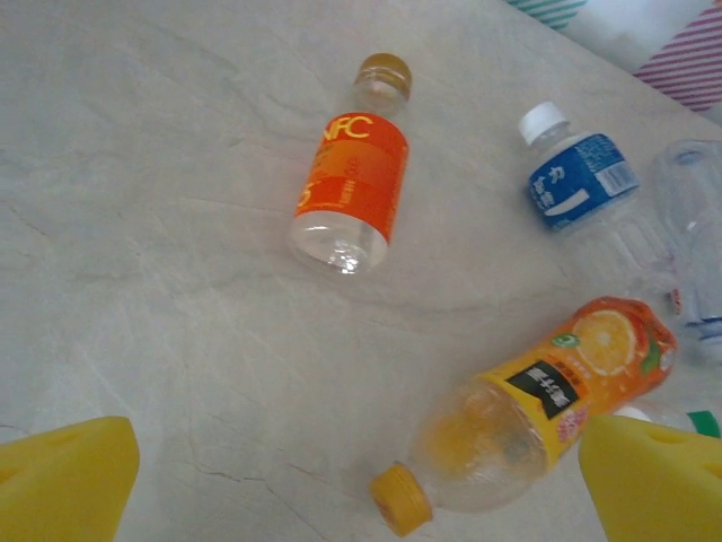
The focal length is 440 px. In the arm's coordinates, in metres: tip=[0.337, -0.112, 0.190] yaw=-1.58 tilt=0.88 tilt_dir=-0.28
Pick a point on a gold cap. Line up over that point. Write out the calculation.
Gold cap: pixel (397, 494)
Where the gripper would land: (262, 447)
Gap right in the picture ~ 0.060 m
Gap up in the picture ~ -0.021 m
Picture right, in the arm's axes = (cos(yaw), sin(yaw)) = (cos(-1.58), sin(-1.58)) = (-0.009, -1.000)
Picture up, in the arm's axes = (-sin(yaw), cos(yaw)) = (1.000, -0.009)
Move = gap right * picture right + gap up * picture up = 0.060 * (-0.009, -1.000) + (-0.021) * (1.000, -0.009) = (-0.022, -0.060) m
New position = tip + move = (0.337, -0.112) + (-0.022, -0.060) = (0.315, -0.172) m
Length of the move = sqrt((-0.022)**2 + (-0.060)**2) = 0.064 m
Lined up already (within 0.02 m)? 0.064 >= 0.02, so no
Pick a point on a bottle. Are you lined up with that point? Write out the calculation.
Bottle: pixel (342, 226)
Where the gripper would land: (262, 447)
Gap right in the picture ~ 0.028 m
Gap up in the picture ~ 0.109 m
Picture right, in the arm's axes = (cos(yaw), sin(yaw)) = (cos(-1.58), sin(-1.58)) = (-0.009, -1.000)
Picture up, in the arm's axes = (-sin(yaw), cos(yaw)) = (1.000, -0.009)
Move = gap right * picture right + gap up * picture up = 0.028 * (-0.009, -1.000) + 0.109 * (1.000, -0.009) = (0.109, -0.029) m
New position = tip + move = (0.337, -0.112) + (0.109, -0.029) = (0.446, -0.141) m
Length of the move = sqrt(0.109**2 + (-0.029)**2) = 0.113 m
Lined up (within 0.02 m)? 0.113 >= 0.02, so no
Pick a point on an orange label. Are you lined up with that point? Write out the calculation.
Orange label: pixel (359, 163)
Where the gripper would land: (262, 447)
Gap right in the picture ~ 0.036 m
Gap up in the picture ~ 0.148 m
Picture right, in the arm's axes = (cos(yaw), sin(yaw)) = (cos(-1.58), sin(-1.58)) = (-0.009, -1.000)
Picture up, in the arm's axes = (-sin(yaw), cos(yaw)) = (1.000, -0.009)
Move = gap right * picture right + gap up * picture up = 0.036 * (-0.009, -1.000) + 0.148 * (1.000, -0.009) = (0.148, -0.037) m
New position = tip + move = (0.337, -0.112) + (0.148, -0.037) = (0.485, -0.149) m
Length of the move = sqrt(0.148**2 + (-0.037)**2) = 0.153 m
Lined up (within 0.02 m)? 0.153 >= 0.02, so no
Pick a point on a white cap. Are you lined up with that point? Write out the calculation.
White cap: pixel (545, 115)
Where the gripper would land: (262, 447)
Gap right in the picture ~ 0.184 m
Gap up in the picture ~ 0.226 m
Picture right, in the arm's axes = (cos(yaw), sin(yaw)) = (cos(-1.58), sin(-1.58)) = (-0.009, -1.000)
Picture up, in the arm's axes = (-sin(yaw), cos(yaw)) = (1.000, -0.009)
Move = gap right * picture right + gap up * picture up = 0.184 * (-0.009, -1.000) + 0.226 * (1.000, -0.009) = (0.224, -0.186) m
New position = tip + move = (0.337, -0.112) + (0.224, -0.186) = (0.561, -0.298) m
Length of the move = sqrt(0.224**2 + (-0.186)**2) = 0.291 m
Lined up (within 0.02 m)? 0.291 >= 0.02, so no
